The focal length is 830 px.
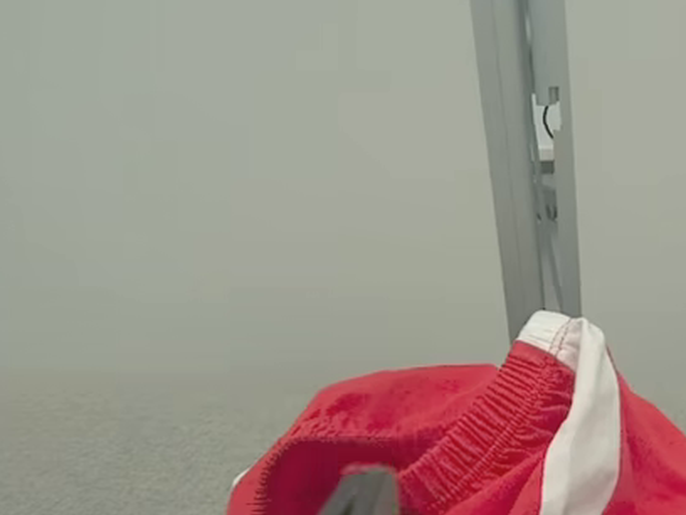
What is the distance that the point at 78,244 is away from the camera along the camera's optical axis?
975 millimetres

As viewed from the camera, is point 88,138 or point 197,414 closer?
point 197,414

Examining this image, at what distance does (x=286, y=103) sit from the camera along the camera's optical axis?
81.9 centimetres

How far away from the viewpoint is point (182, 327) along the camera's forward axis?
0.950m

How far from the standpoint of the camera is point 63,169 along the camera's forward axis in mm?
951

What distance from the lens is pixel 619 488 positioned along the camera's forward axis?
24.4cm

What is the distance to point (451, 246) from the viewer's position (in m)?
0.785

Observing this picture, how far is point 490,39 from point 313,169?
205 millimetres

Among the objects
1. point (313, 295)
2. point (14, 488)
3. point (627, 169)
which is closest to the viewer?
point (14, 488)

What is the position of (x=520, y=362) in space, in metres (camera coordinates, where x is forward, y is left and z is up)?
(0.271, -0.057, -0.034)

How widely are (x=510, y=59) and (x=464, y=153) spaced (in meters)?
0.087

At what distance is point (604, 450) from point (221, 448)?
252mm

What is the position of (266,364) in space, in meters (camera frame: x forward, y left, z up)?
(0.916, 0.080, -0.114)

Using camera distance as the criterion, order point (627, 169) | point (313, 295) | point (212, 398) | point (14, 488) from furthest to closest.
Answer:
point (313, 295), point (627, 169), point (212, 398), point (14, 488)

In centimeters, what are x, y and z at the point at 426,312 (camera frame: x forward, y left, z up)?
(81.5, -7.8, -5.2)

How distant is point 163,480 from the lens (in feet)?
1.373

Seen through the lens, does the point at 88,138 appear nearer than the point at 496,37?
No

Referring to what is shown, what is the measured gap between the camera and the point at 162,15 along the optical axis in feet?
2.781

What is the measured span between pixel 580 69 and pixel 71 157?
0.520m

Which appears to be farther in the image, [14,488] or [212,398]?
[212,398]

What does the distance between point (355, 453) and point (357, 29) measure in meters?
0.553

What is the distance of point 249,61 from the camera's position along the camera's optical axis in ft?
2.702

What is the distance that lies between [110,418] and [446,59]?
40.6 cm
